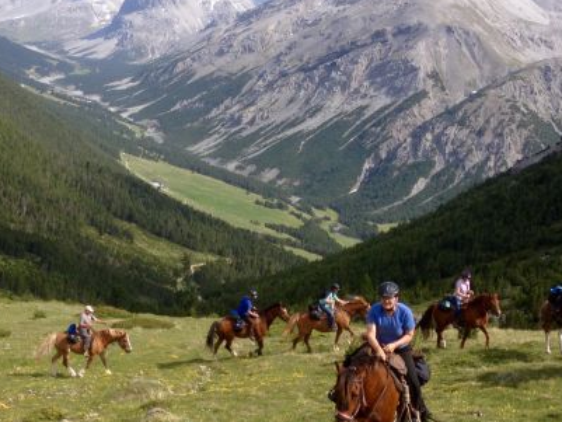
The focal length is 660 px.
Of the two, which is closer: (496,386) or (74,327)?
(496,386)

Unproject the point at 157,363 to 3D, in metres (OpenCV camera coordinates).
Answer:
(-8.48, 10.49, 45.10)

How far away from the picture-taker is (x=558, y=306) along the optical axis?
37.0 metres

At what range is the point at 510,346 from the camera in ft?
132

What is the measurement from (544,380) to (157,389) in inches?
739

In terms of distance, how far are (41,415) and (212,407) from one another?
7.81m

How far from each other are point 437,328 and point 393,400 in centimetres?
2566

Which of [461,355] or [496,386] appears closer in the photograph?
[496,386]

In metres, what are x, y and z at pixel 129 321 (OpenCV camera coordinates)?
(-15.67, 11.46, 67.74)

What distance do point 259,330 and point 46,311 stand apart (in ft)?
133

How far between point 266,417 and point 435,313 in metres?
18.1

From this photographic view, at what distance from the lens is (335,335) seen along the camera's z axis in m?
50.0

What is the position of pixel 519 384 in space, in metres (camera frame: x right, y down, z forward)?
(10.39, 7.64, 30.04)

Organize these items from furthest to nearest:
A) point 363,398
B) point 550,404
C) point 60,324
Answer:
point 60,324, point 550,404, point 363,398

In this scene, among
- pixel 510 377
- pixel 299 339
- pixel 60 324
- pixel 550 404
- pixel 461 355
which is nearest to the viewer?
pixel 550 404

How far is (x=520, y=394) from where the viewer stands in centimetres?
2842

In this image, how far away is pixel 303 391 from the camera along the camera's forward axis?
32.7 m

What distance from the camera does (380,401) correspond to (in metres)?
17.9

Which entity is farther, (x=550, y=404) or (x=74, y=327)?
(x=74, y=327)

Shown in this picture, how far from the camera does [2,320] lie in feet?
221

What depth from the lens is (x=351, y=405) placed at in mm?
16947

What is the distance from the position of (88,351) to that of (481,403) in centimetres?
2432

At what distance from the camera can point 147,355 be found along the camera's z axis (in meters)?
48.2
